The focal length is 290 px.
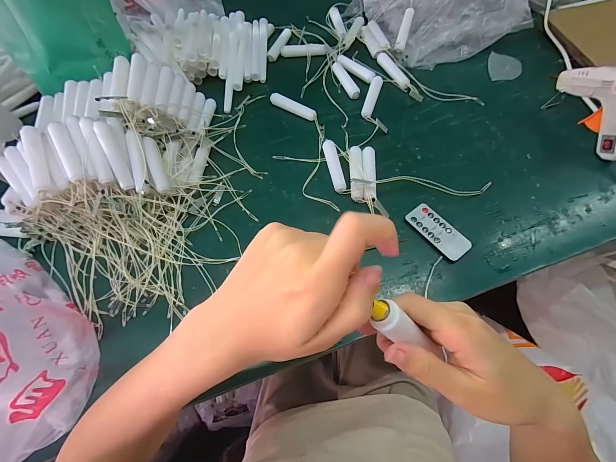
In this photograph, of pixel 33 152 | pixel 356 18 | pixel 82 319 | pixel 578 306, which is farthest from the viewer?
pixel 356 18

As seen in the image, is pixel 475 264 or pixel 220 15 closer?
pixel 475 264

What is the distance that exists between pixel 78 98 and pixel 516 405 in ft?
2.019

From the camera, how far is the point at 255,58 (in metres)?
0.550

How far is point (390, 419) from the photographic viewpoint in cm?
47.3

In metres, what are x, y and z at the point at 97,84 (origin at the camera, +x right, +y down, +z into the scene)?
(-0.329, -0.229, 0.449)

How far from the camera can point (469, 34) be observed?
0.529 metres

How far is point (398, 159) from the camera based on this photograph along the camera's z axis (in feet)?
1.452

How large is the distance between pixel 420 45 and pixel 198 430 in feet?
3.909

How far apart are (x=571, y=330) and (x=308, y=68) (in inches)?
27.94

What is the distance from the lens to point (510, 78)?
1.681ft

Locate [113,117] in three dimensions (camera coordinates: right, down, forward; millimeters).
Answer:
(-266, -155, 391)

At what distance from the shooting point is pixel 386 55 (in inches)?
21.34

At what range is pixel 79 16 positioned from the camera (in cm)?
44.9

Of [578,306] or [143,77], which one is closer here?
[143,77]

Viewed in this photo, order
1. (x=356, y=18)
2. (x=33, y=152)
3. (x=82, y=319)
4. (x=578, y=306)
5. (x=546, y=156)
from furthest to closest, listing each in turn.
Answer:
(x=356, y=18) > (x=578, y=306) > (x=546, y=156) > (x=33, y=152) > (x=82, y=319)

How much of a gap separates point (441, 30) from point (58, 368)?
74.5 centimetres

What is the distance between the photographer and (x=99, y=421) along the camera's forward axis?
214mm

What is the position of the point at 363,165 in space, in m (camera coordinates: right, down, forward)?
(0.082, -0.097, 0.424)

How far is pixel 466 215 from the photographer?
39.0cm

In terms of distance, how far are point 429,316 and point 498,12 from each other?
24.00 inches

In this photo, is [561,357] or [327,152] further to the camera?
[561,357]

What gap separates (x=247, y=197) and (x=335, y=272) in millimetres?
316
